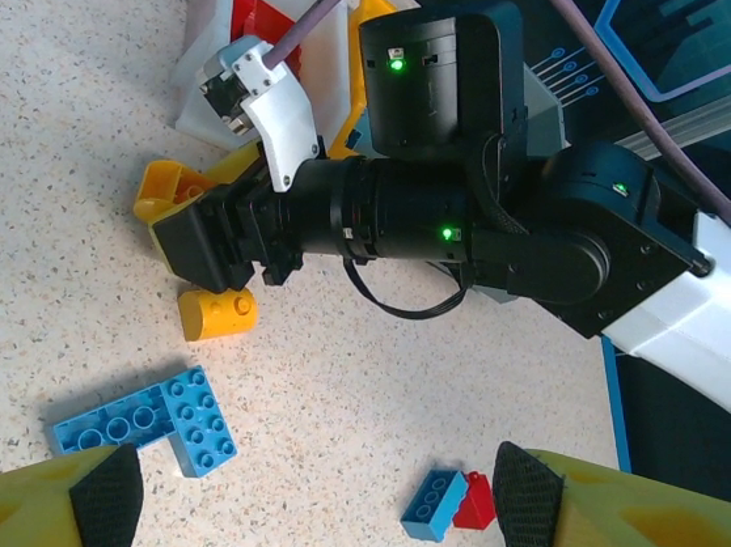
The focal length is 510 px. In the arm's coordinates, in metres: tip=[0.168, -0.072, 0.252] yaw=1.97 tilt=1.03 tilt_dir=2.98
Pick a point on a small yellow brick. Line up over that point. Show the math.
Small yellow brick: pixel (216, 313)
Spot straight below the gripper: (19, 464)
Error right in the image ≈ 0.095 m
Error up in the image ≈ 0.097 m
Image right, in the arm's axes = (cos(yaw), sin(yaw)) = (cos(1.97), sin(1.97)) = (-0.389, 0.921)
Image up, in the arm's axes = (-sin(yaw), cos(yaw)) = (-0.921, -0.389)
Move = error right · image right + error up · image up = 0.095 · (-0.389, 0.921) + 0.097 · (-0.921, -0.389) = (-0.126, 0.050) m
New position = tip + move = (0.168, -0.072) + (-0.126, 0.050) = (0.042, -0.022) m
Distance to move = √((-0.126)² + 0.050²) = 0.136 m
Lined up already (within 0.02 m)? 0.136 ≥ 0.02, so no
